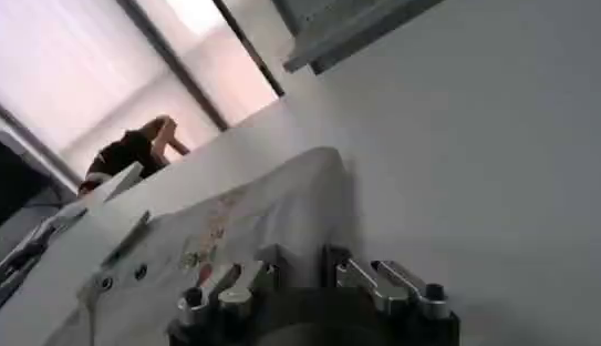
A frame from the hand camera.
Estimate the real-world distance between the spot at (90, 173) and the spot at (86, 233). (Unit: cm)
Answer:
129.3
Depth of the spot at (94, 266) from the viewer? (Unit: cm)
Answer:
50.3
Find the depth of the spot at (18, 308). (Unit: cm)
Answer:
58.7
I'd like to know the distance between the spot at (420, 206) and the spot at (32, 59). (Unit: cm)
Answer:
245.3
